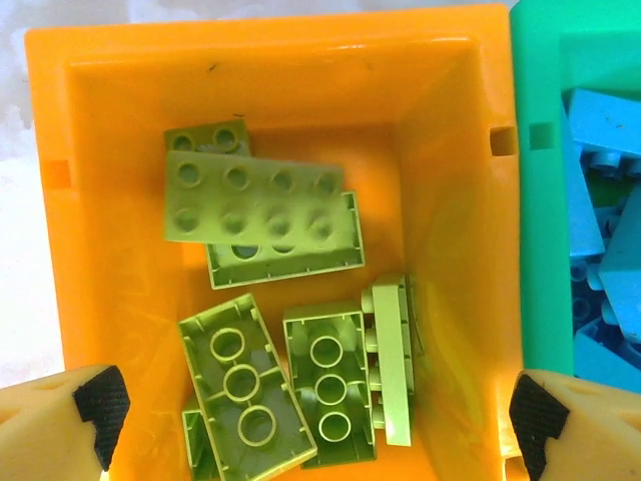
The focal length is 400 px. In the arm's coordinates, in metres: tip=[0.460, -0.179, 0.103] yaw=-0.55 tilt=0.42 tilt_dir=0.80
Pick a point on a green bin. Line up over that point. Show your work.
Green bin: pixel (536, 200)
Where the gripper would land: (301, 324)
Gap right in the picture ≈ 0.055 m
Gap up in the picture ≈ 0.046 m
Picture right, in the arm's axes = (cos(yaw), sin(yaw)) = (cos(-0.55), sin(-0.55)) = (0.853, -0.523)
Picture up, in the arm's axes = (-sin(yaw), cos(yaw)) = (0.523, 0.853)
Move = gap right × picture right + gap up × picture up = 0.055 × (0.853, -0.523) + 0.046 × (0.523, 0.853) = (0.071, 0.010) m
New position = tip + move = (0.460, -0.179) + (0.071, 0.010) = (0.531, -0.169) m
Length of the move = √(0.071² + 0.010²) = 0.072 m
Lined up already (within 0.02 m)? 0.072 ≥ 0.02, so no
